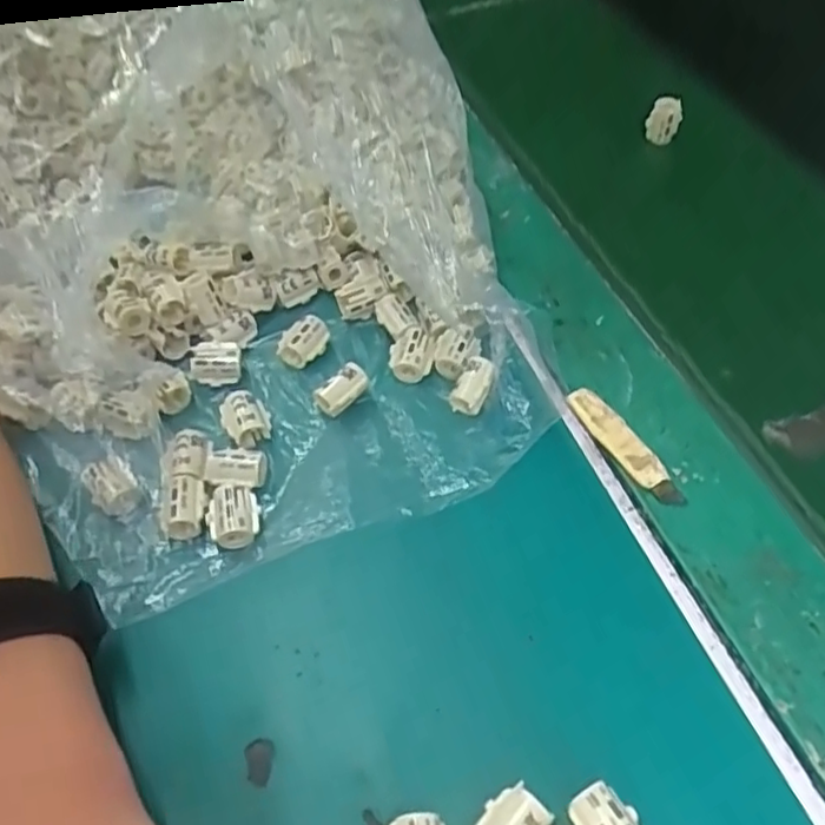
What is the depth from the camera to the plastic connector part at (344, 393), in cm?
32.1
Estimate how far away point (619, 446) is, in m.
0.302
